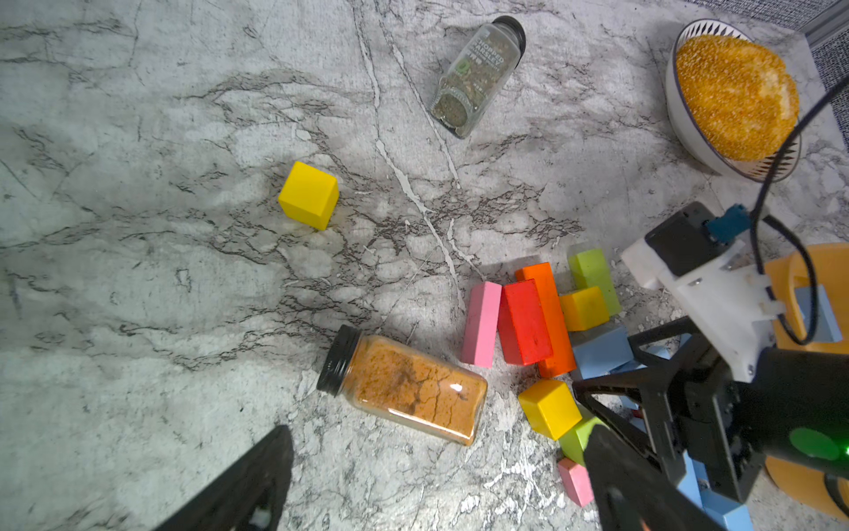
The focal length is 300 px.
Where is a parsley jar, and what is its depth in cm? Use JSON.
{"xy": [478, 75], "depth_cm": 24.4}
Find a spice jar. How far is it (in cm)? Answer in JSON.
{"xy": [408, 389], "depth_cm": 18.3}
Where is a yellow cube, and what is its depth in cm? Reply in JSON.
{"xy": [308, 194], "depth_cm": 20.0}
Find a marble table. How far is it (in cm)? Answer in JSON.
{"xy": [138, 321], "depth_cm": 18.5}
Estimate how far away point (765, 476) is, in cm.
29.7
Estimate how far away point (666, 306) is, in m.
0.305
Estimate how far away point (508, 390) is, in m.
0.242
